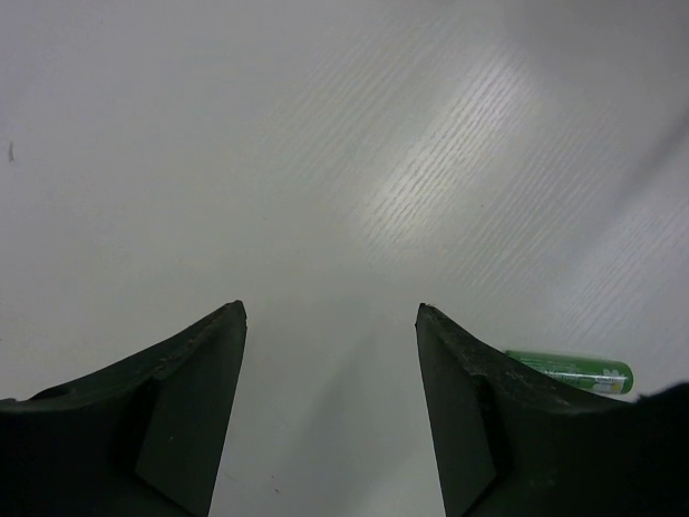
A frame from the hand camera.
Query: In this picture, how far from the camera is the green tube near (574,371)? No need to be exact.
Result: About 24 centimeters.
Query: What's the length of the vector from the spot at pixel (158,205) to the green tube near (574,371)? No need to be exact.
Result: About 26 centimeters.
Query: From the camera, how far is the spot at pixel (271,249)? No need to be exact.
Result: About 26 centimeters.
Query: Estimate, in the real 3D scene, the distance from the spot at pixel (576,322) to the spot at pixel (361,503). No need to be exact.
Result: About 16 centimeters.
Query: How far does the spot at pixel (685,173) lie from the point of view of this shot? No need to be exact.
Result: About 25 centimeters.
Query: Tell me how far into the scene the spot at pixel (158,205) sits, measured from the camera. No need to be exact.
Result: About 26 centimeters.
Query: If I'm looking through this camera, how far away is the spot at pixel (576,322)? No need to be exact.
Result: About 25 centimeters.
